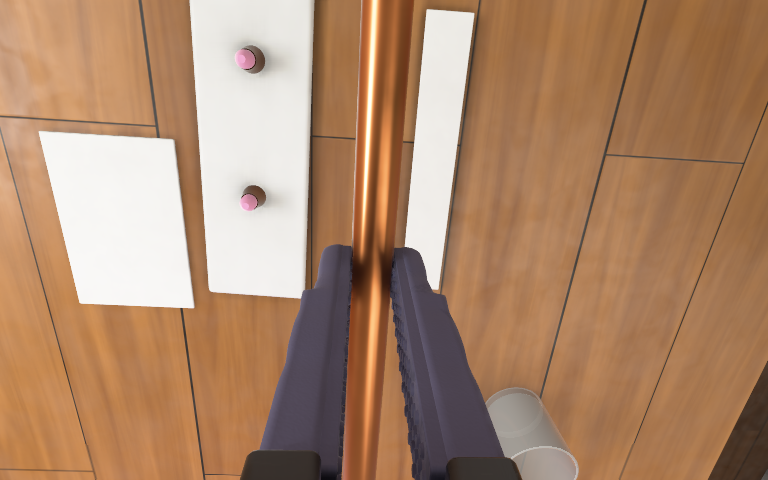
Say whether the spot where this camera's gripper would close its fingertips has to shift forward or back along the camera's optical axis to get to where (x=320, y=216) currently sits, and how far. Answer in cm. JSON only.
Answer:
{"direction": "forward", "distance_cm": 24.9}

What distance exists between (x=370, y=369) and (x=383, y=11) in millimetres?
127

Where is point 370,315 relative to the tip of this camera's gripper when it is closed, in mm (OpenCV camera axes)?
(0, 19, -9)

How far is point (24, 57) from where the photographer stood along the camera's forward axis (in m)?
0.356

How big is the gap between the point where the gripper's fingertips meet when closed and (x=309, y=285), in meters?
0.291

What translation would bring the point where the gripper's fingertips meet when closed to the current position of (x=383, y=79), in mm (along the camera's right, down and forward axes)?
(5, -59, -40)

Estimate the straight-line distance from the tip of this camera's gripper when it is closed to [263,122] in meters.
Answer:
0.255

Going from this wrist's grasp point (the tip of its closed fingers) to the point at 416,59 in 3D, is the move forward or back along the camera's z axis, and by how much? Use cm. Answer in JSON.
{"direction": "forward", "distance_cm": 19.7}

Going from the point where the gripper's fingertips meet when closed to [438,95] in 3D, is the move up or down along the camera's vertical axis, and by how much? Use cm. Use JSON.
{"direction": "up", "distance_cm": 13.7}

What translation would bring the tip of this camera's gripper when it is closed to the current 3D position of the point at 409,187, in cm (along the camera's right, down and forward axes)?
(3.0, -6.1, 24.0)

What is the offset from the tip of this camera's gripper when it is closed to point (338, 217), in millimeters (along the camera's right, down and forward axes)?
(-40, -33, 250)

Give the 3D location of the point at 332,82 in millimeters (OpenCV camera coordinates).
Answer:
(-46, -140, 370)

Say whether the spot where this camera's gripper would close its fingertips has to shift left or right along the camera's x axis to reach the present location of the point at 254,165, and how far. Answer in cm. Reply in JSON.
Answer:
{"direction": "left", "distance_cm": 11.4}

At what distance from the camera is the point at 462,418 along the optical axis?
0.083m

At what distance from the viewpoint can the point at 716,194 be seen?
0.419 metres

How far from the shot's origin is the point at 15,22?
1.136ft

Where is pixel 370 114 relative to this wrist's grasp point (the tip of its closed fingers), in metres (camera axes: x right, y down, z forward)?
(0.001, -0.050, -0.036)

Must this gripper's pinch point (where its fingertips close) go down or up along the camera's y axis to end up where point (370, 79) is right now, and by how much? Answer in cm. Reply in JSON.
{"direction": "up", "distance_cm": 5.9}
